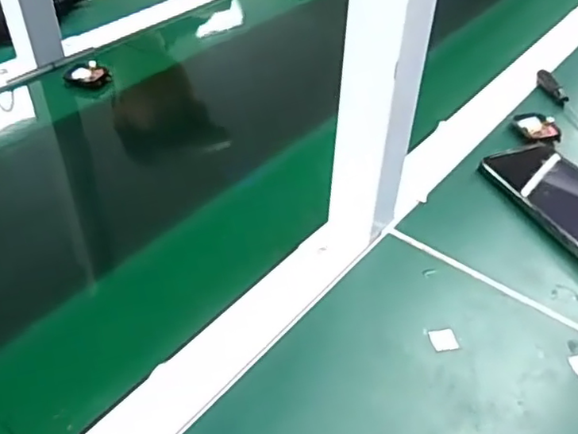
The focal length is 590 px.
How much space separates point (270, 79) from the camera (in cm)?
134.2

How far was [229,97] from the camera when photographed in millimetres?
1340

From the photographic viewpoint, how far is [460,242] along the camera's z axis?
0.478 meters

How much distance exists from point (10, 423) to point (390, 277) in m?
0.274

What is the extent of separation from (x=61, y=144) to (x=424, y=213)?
1.565 ft

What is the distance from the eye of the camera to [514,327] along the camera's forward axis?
412 millimetres

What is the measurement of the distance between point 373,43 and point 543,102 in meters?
0.357

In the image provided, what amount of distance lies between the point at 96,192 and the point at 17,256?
146mm

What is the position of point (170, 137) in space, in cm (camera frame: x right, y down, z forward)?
(-26.2, -17.3, 128.8)

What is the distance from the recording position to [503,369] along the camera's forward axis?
1.275ft

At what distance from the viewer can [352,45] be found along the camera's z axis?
0.382m

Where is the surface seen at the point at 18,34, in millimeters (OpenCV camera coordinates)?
(-307, -205, 665)

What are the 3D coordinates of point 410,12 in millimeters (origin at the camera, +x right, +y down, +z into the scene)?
(71, -120, 353)

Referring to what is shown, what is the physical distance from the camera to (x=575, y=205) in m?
0.504

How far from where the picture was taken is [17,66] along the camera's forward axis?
0.669 meters

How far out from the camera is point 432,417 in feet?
1.191
